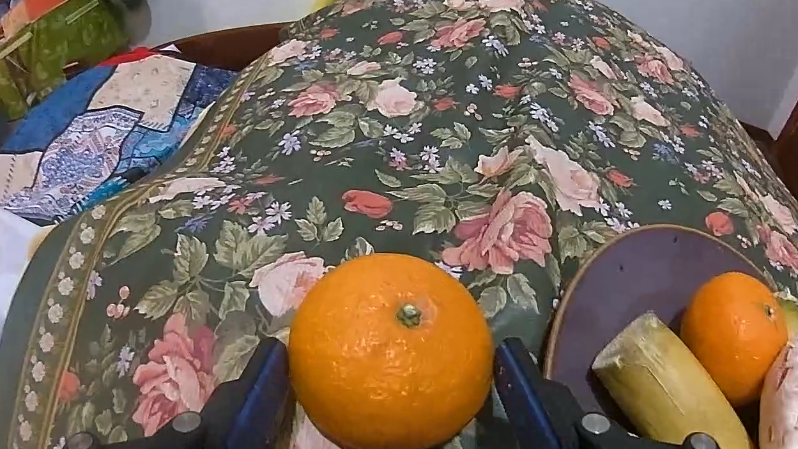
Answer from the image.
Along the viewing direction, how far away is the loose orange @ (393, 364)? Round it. 10 centimetres
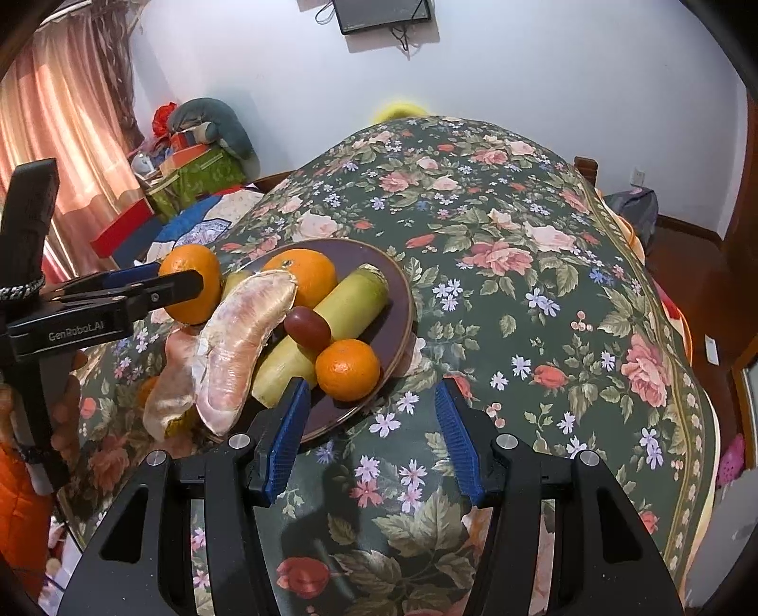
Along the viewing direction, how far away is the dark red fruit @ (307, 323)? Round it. 15 centimetres
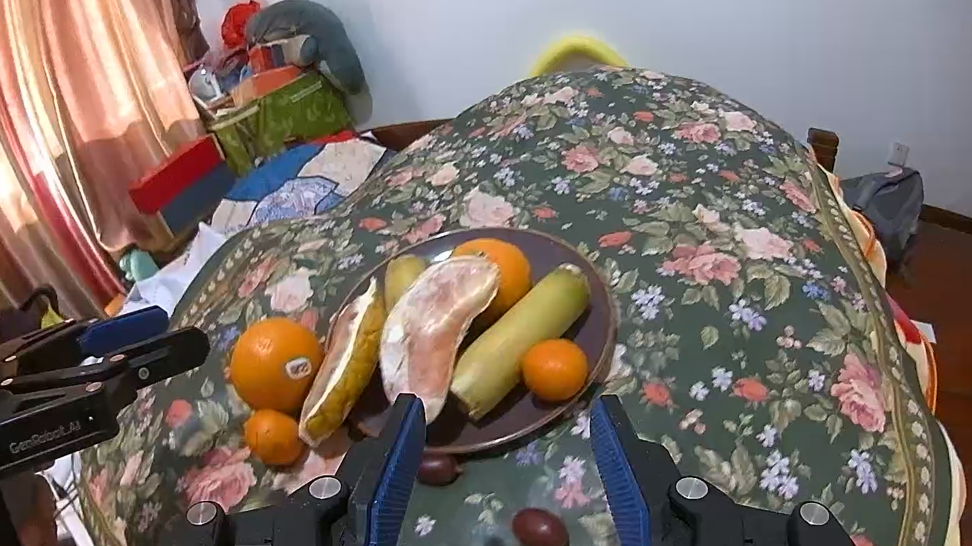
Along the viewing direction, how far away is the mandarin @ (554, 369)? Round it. 22 centimetres
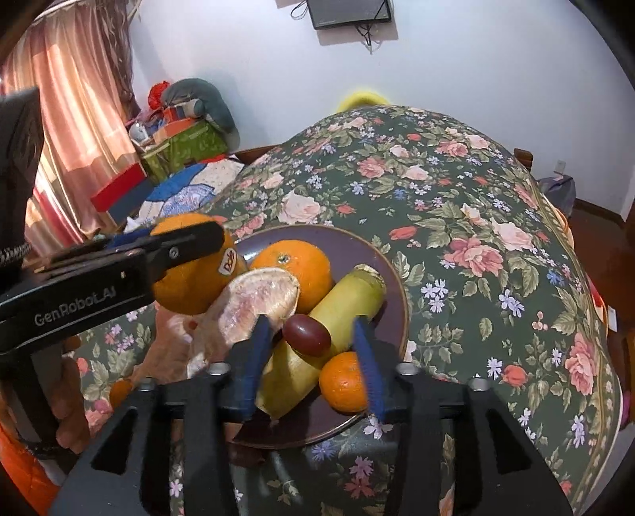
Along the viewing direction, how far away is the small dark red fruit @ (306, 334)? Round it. 12 centimetres
